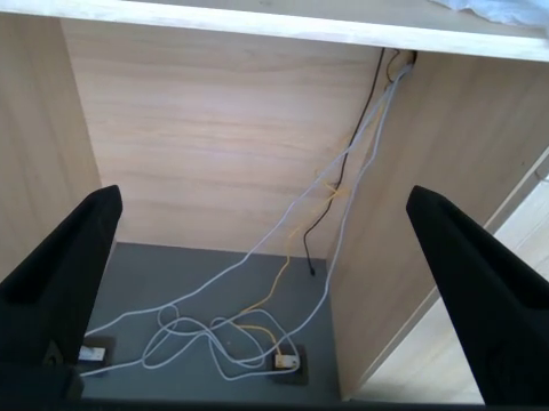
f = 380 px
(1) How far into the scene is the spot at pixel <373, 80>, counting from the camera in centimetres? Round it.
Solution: Estimated at 89 centimetres.
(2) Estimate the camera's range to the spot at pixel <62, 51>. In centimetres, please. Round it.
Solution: The spot at pixel <62, 51> sits about 80 centimetres away.
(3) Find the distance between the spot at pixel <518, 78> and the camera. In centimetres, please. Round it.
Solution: It's about 52 centimetres away.
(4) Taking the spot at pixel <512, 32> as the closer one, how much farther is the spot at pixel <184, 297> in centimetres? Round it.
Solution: by 81 centimetres
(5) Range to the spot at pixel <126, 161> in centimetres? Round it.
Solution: Roughly 104 centimetres from the viewpoint.
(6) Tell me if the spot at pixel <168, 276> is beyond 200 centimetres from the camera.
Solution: Nope
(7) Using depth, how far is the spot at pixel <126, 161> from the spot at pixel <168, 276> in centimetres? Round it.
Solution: I get 40 centimetres.
